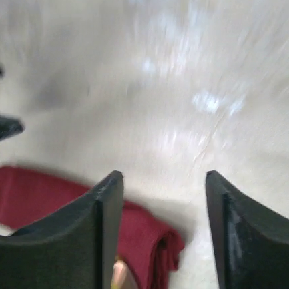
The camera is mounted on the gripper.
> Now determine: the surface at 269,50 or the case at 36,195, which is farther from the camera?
The case at 36,195.
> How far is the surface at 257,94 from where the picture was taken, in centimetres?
Roughly 23 centimetres.
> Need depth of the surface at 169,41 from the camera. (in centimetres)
Maybe 27 centimetres.
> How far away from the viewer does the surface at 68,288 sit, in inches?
3 inches, roughly.
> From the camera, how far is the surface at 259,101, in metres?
The surface at 259,101 sits about 0.23 metres away.
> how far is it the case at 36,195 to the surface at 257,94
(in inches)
10 inches
